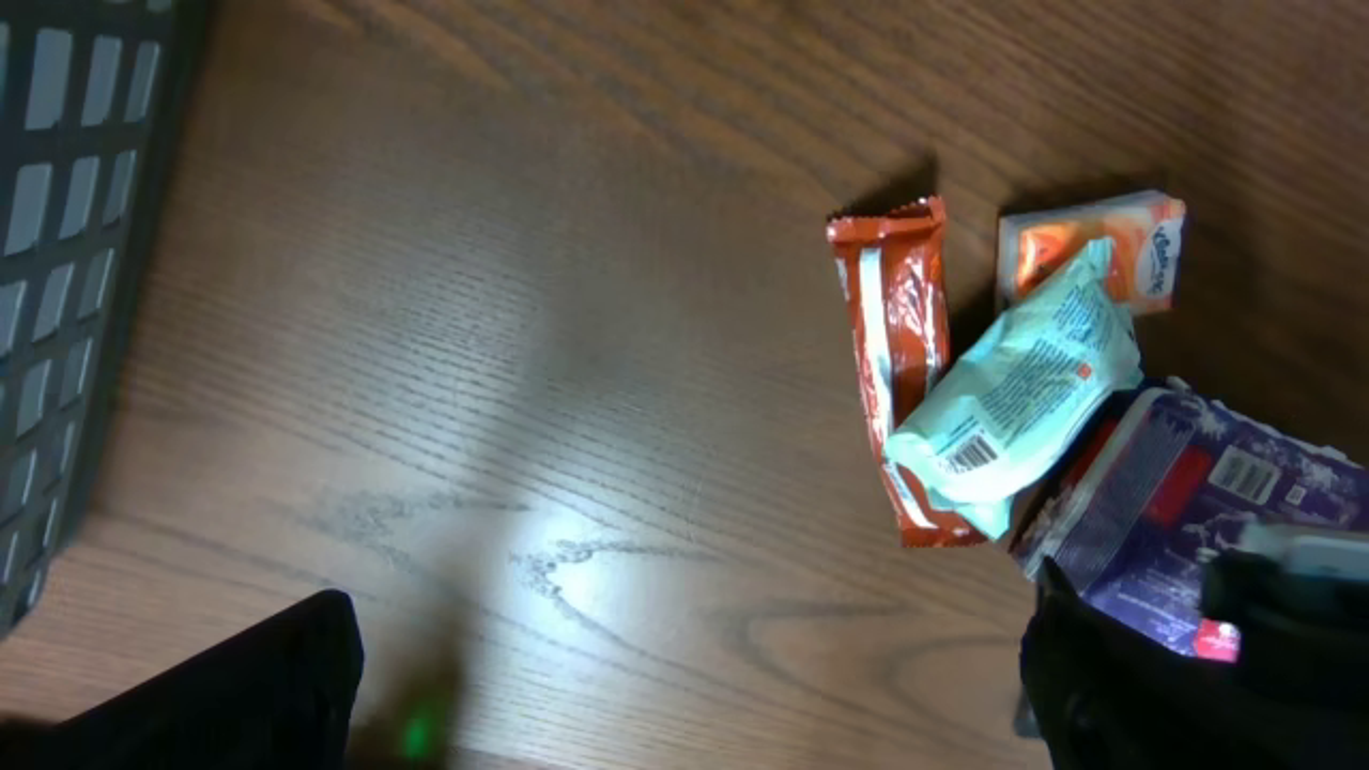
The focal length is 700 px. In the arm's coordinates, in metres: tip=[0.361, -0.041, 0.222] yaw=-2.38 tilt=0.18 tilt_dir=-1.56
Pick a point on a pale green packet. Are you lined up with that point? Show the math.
Pale green packet: at (980, 439)
Going straight down, the gripper lands at: (623, 296)
Error right in the image ≈ 0.145 m
Error up in the image ≈ -0.050 m
Image right, in the arm's axes = (cos(yaw), sin(yaw)) = (cos(-2.38), sin(-2.38)) = (-0.724, -0.690)
Image up, in the arm's axes = (-sin(yaw), cos(yaw)) = (0.690, -0.724)
Move = error right × image right + error up × image up = 0.145 × (-0.724, -0.690) + (-0.050) × (0.690, -0.724) = (-0.139, -0.064) m
Goal = tip + move = (0.361, -0.041) + (-0.139, -0.064) = (0.222, -0.105) m
Length of the move = √((-0.139)² + (-0.064)²) = 0.153 m
Lined up (within 0.02 m)? 0.153 ≥ 0.02, so no
